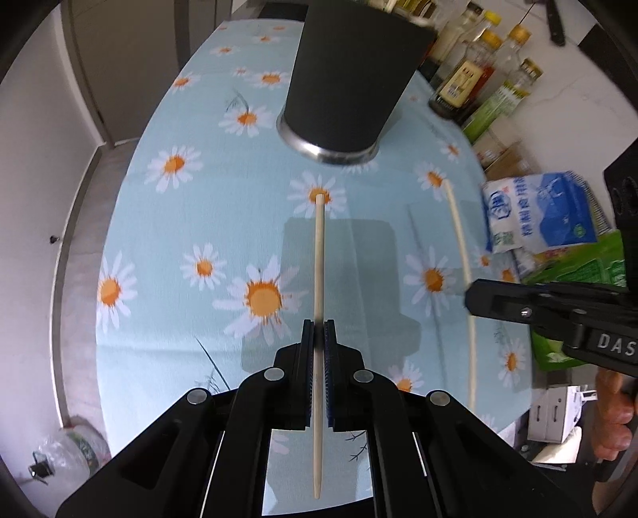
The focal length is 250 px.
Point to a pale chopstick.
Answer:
(318,279)

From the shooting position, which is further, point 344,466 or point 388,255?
point 388,255

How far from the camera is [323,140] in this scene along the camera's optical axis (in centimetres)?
21.7

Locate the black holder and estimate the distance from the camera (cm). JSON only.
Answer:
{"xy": [351, 76], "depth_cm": 14.6}

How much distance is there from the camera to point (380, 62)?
13.1 cm

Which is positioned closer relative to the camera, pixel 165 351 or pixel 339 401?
pixel 339 401

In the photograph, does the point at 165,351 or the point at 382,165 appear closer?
the point at 165,351

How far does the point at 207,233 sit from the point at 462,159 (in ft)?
1.170

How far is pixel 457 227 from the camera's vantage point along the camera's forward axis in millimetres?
242

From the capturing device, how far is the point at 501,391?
0.198 metres

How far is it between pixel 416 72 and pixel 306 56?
43.2cm

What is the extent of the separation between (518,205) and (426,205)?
0.143 m

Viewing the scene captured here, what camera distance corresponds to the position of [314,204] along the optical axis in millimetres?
215

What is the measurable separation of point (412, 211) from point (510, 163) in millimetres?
195

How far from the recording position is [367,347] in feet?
0.603

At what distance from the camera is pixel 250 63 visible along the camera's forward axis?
0.922ft

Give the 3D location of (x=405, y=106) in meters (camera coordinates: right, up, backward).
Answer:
(0.137, 0.259, -0.318)

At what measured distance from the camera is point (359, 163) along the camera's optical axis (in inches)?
9.57

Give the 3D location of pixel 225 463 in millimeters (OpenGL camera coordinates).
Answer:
(-22, -46, -41)
